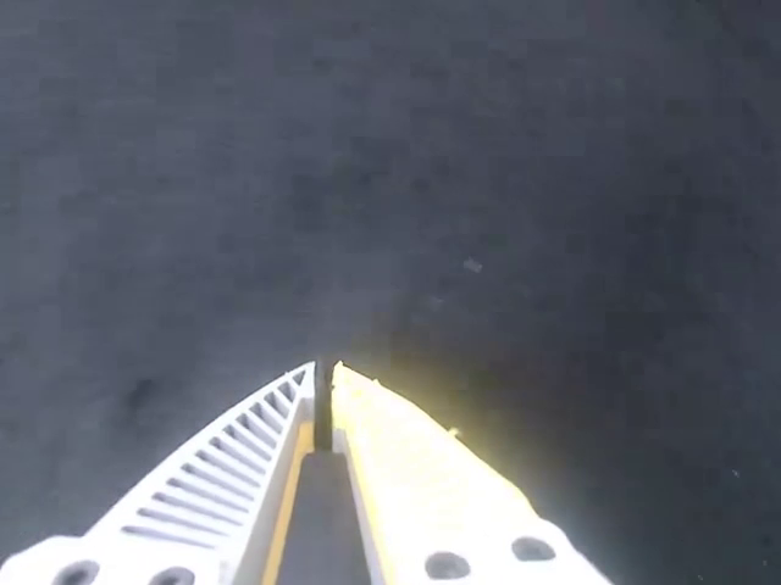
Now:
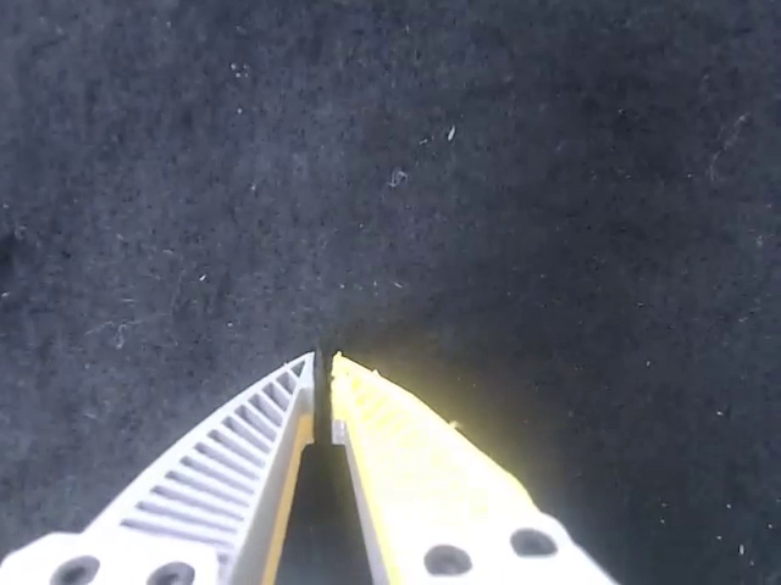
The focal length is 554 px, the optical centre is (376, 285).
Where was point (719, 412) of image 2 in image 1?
[738, 476]
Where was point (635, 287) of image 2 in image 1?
[639, 373]
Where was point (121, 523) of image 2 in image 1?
on the gripper
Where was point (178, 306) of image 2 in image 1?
hidden
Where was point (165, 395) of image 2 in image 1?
hidden
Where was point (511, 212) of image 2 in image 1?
[523, 323]
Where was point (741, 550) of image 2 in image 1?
out of view
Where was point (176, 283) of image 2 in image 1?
hidden
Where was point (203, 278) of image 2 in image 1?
hidden
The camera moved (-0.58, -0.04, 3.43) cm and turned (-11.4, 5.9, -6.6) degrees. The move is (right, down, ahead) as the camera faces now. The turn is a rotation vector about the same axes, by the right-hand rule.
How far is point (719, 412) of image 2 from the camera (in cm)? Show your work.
Match in image 1: (738, 476)
Lens distortion: small
Corrected for the turn = (738, 476) rotated by (11.4, -5.9, 6.6) degrees = (631, 385)
Disparity in x = 631 − 719 = -88 px
Pixels from centre = 631 − 376 = 255 px
Depth = (focal length × move right − pixels from centre × move ahead) / disparity = (554 × (-0.58) − 255 × 3.43) / (-88) = (-321.32 − 874.65) / (-88) = -1195.97 / (-88) = 13.6 cm
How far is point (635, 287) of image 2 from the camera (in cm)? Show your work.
Match in image 1: (639, 373)
Lens distortion: small
Corrected for the turn = (639, 373) rotated by (11.4, -5.9, 6.6) degrees = (564, 286)
Disparity in x = 564 − 635 = -71 px
Pixels from centre = 564 − 376 = 188 px
Depth = (focal length × move right − pixels from centre × move ahead) / disparity = (554 × (-0.58) − 188 × 3.43) / (-71) = (-321.32 − 644.84) / (-71) = -966.16 / (-71) = 13.6 cm
